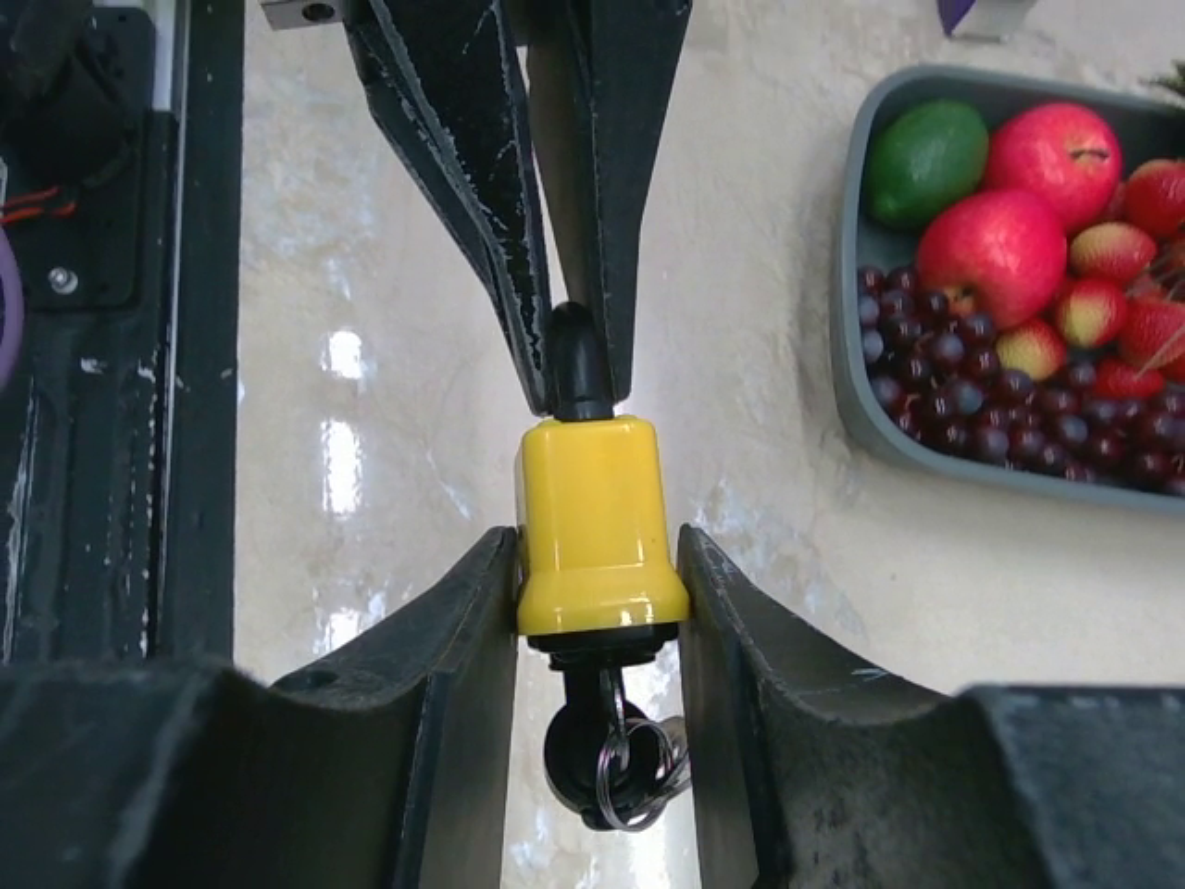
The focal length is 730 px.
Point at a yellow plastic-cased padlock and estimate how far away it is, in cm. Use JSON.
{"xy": [598, 565], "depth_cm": 11.4}
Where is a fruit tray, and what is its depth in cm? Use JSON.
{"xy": [1150, 128], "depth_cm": 44.5}
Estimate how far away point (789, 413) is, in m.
0.434
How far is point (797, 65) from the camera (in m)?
0.497
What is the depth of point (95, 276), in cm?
40.3
